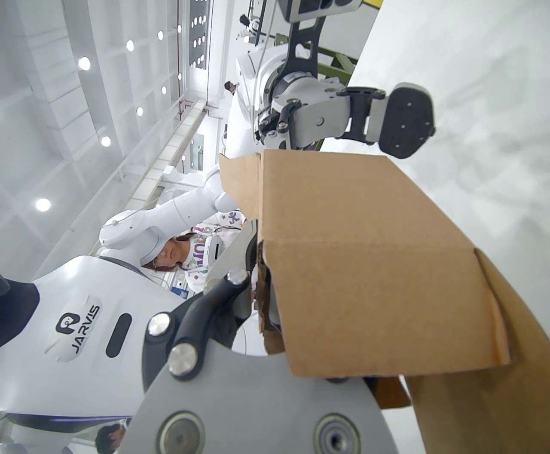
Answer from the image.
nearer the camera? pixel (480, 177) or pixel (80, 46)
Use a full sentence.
Between pixel (80, 46) and pixel (480, 177), the nearer to the camera turns out to be pixel (480, 177).
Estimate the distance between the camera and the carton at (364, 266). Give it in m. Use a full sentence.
The distance from the camera to the carton at (364, 266) is 0.06 m.
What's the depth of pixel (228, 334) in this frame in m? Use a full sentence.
Looking through the camera, pixel (228, 334) is about 0.08 m away.
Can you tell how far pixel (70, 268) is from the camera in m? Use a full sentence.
Pixel (70, 268) appears at a camera distance of 0.38 m.
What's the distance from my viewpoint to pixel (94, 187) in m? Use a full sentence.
The distance from the camera to pixel (94, 187) comes out to 4.29 m.
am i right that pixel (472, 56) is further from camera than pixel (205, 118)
no
